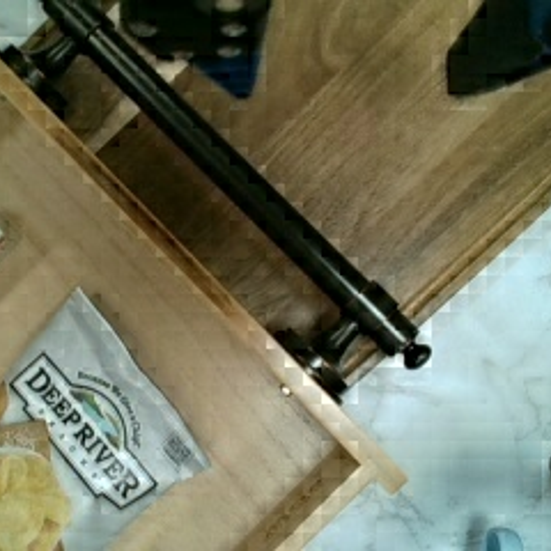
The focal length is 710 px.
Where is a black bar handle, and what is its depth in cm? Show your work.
Location: (366, 304)
Edge pixels: (223, 192), (249, 166)
Size in the image = sqrt((249 - 223)^2 + (192 - 166)^2) = 37 px
True size ≈ 2.0 cm
Distance from the camera = focal length * true size / size in the image = 710 * 2.0 / 37 = 38.4 cm
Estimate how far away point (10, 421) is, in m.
0.408
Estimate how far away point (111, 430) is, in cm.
40.4
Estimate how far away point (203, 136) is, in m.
0.389
